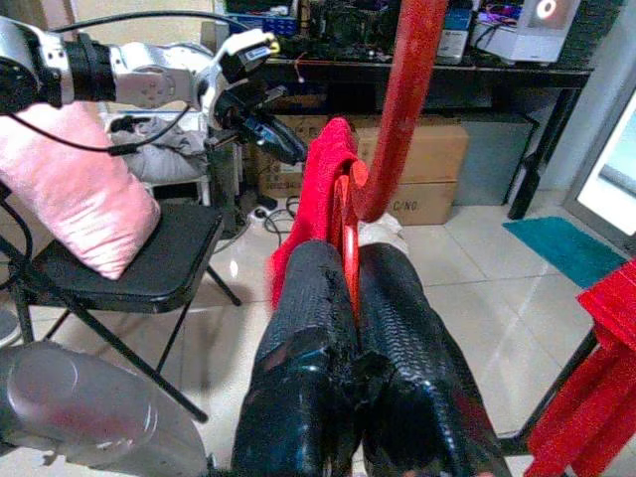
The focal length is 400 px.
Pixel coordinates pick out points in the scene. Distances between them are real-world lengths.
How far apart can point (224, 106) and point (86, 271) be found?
62.1 cm

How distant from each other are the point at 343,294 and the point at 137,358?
90.4 centimetres

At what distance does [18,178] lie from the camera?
2.377 ft

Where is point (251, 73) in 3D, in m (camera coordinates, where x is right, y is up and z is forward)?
(-0.064, 0.151, 0.383)

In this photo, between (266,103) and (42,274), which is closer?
(266,103)

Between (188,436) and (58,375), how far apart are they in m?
0.19

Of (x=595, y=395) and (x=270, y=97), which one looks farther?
(x=595, y=395)

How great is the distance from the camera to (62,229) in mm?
794

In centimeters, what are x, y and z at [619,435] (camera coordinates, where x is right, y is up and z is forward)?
(50.5, -34.6, 67.5)

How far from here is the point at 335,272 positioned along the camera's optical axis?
0.07 metres

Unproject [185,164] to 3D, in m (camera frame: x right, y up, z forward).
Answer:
(-0.446, 0.221, 1.333)

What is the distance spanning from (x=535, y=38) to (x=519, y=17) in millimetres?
83

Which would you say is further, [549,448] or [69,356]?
[549,448]

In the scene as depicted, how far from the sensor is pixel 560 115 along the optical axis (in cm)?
146.8

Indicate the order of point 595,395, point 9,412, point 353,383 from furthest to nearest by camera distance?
point 595,395, point 9,412, point 353,383

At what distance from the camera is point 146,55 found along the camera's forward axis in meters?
0.39

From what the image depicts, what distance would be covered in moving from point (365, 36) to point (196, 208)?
0.78m

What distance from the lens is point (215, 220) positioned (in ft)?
3.25

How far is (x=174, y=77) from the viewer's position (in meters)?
0.41

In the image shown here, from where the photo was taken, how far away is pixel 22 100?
35.0 cm

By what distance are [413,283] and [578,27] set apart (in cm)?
162.4

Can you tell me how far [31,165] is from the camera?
2.388ft

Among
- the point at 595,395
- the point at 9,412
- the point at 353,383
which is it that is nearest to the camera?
the point at 353,383
